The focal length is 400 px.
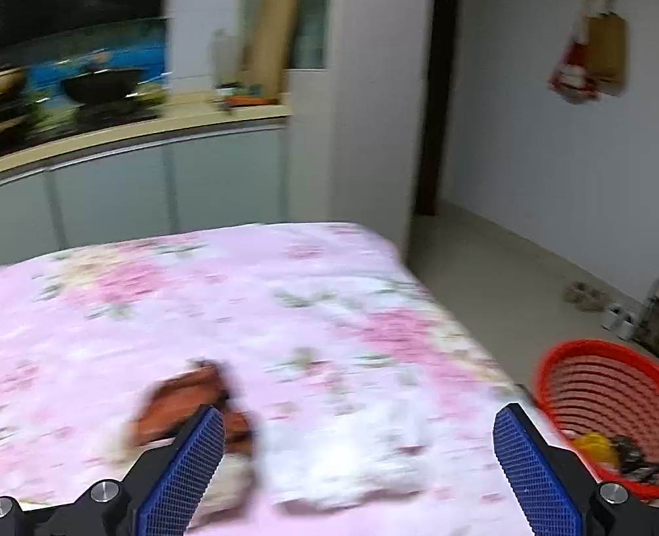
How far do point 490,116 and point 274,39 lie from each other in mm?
1484

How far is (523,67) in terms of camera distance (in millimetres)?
1836

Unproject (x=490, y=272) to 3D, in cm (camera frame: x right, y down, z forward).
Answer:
(80.3, 1.5, 191.3)

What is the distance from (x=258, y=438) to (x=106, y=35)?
65.44 inches

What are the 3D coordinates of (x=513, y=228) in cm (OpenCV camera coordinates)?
(107.3, -25.0, 219.8)

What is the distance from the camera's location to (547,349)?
4.551 feet

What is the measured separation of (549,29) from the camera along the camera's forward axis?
1.612m

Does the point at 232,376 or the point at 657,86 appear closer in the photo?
the point at 232,376

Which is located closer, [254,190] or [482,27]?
[254,190]

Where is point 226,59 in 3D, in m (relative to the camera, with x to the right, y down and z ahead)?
(-0.426, -0.858, 1.461)

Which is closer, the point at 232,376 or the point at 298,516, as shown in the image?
the point at 298,516

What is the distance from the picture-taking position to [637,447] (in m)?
0.306

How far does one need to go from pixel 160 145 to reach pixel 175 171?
0.096 m

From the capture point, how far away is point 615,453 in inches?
12.59

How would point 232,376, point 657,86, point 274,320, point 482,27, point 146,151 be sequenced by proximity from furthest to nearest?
point 482,27 > point 657,86 > point 146,151 > point 274,320 > point 232,376

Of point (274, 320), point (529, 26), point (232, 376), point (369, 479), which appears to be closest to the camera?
point (369, 479)

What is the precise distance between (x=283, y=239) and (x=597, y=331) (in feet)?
5.279

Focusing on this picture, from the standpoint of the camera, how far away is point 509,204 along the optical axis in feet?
7.171

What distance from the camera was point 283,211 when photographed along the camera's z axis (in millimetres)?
1388

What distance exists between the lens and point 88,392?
274 millimetres

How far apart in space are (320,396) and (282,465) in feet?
0.217

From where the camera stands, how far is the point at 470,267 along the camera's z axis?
1.968 meters

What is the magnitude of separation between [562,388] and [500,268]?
5.591 feet
